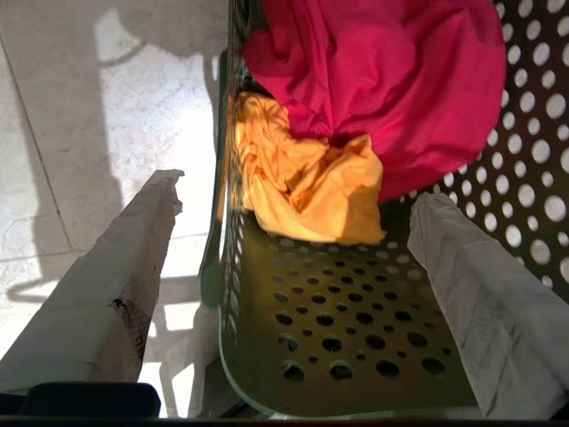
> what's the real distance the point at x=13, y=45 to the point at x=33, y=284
340 mm
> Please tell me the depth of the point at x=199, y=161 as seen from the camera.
545 mm
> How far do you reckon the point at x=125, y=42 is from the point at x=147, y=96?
70 mm
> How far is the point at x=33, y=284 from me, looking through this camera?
565 mm
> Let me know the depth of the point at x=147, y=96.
504 mm
